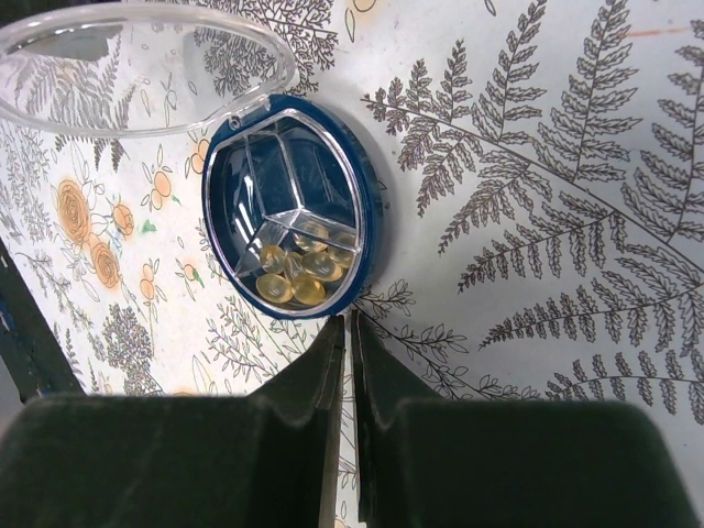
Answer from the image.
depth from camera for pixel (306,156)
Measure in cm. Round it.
14

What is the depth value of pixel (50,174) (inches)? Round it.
10

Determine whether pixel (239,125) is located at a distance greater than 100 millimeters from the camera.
Yes

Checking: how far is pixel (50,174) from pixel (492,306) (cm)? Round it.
28

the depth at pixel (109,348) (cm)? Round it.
27

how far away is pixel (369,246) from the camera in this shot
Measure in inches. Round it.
5

